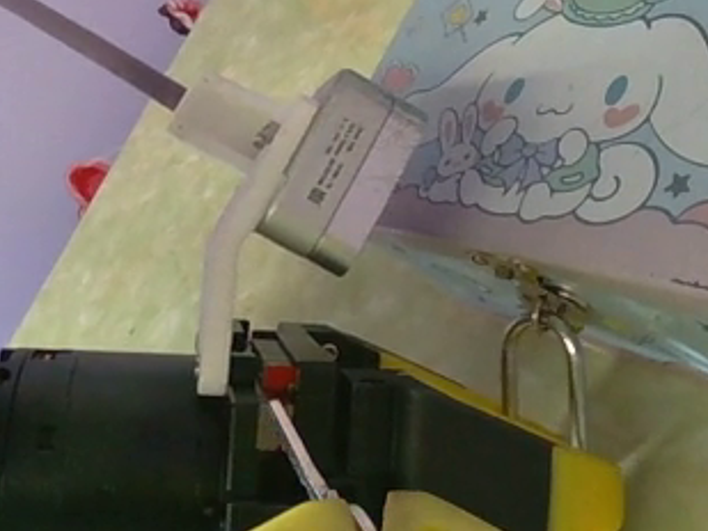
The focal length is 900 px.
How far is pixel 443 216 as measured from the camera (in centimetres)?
23.3

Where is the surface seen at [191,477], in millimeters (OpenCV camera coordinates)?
(-34, 44, 189)

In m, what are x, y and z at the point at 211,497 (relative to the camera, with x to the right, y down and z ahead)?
(-0.029, 0.048, 0.189)

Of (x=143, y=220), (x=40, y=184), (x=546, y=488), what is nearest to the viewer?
(x=546, y=488)

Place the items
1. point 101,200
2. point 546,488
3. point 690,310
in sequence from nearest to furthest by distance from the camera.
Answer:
point 690,310 → point 546,488 → point 101,200

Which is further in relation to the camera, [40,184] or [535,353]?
[40,184]

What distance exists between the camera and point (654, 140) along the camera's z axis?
0.628ft

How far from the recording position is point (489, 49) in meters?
0.253

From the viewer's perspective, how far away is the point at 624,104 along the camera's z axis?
0.669 ft

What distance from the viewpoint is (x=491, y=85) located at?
0.245 metres

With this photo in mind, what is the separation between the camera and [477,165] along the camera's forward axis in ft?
0.763

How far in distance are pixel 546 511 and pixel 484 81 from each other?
117 millimetres

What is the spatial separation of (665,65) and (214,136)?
10.5 centimetres

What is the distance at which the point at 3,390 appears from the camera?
0.194 metres

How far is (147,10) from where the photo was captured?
77.7 cm

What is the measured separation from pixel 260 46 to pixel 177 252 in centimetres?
16.0

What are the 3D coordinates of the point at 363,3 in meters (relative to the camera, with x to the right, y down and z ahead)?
(0.005, -0.153, 0.509)

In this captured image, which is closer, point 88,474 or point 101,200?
point 88,474

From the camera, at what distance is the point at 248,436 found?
0.178m

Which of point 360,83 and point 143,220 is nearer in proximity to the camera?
point 360,83

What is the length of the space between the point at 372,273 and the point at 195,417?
0.185 metres

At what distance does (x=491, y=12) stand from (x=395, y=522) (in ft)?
0.671
